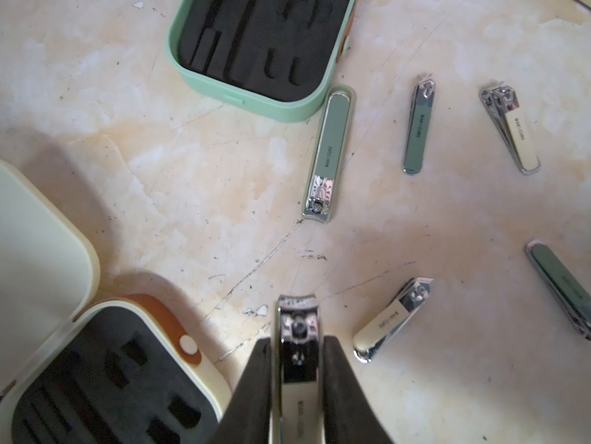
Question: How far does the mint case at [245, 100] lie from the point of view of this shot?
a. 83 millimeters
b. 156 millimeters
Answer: b

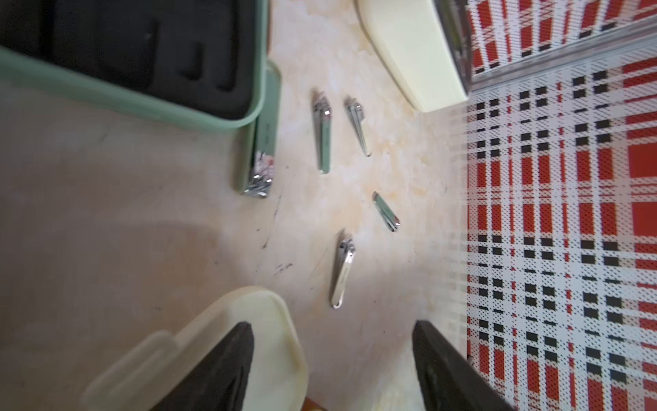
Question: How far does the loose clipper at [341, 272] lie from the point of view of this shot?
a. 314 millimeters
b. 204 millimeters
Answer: b

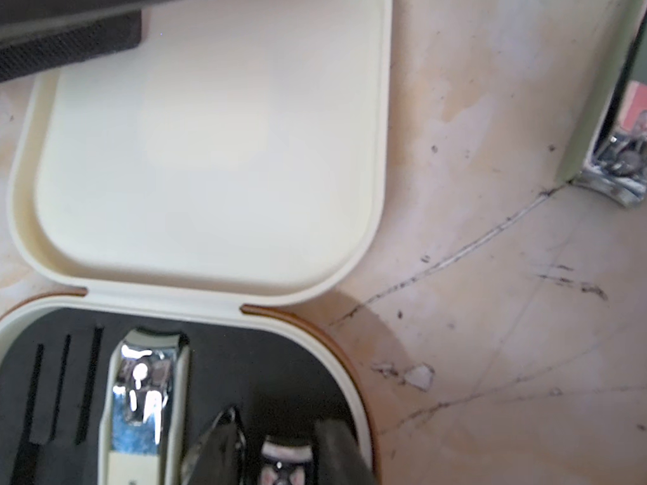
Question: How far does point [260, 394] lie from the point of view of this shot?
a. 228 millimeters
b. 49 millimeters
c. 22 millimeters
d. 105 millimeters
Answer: d

